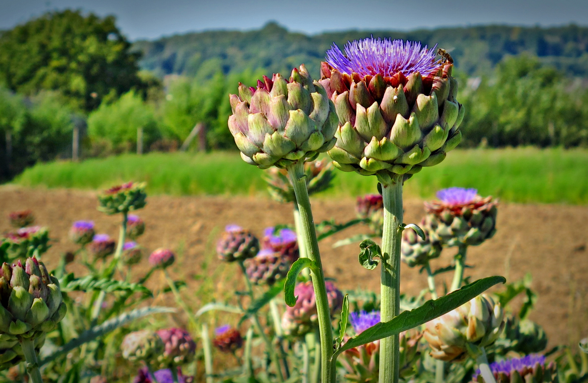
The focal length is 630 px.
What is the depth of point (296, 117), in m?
0.502
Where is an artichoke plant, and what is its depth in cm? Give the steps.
Location: (283, 119)
Opposite edges: (231, 131), (333, 109)
Size in pixels = √((333 − 231)² + (131 − 109)²) = 104 px
Actual size ≈ 8.6 cm
Depth = focal length × actual size ÷ size in pixels = 630 × 8.6 ÷ 104 = 52.1 cm
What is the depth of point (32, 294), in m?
0.594
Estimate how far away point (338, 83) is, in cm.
54.4
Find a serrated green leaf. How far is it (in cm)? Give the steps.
Location: (421, 314)
Opposite edges: (333, 356), (503, 277)
Size in pixels = √((503 − 333)² + (356 − 277)²) = 187 px
Actual size ≈ 15.0 cm
Depth = focal length × actual size ÷ size in pixels = 630 × 15.0 ÷ 187 = 50.5 cm
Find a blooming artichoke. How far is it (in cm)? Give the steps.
Location: (391, 107)
Opposite edges: (353, 42), (425, 165)
Size in pixels = √((425 − 353)² + (165 − 42)²) = 143 px
Actual size ≈ 12.1 cm
Depth = focal length × actual size ÷ size in pixels = 630 × 12.1 ÷ 143 = 53.3 cm
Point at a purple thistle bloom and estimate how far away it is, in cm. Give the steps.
Location: (383, 57)
Opposite edges: (325, 57), (438, 62)
Size in pixels = √((438 − 325)² + (62 − 57)²) = 113 px
Actual size ≈ 10.0 cm
Depth = focal length × actual size ÷ size in pixels = 630 × 10.0 ÷ 113 = 55.8 cm
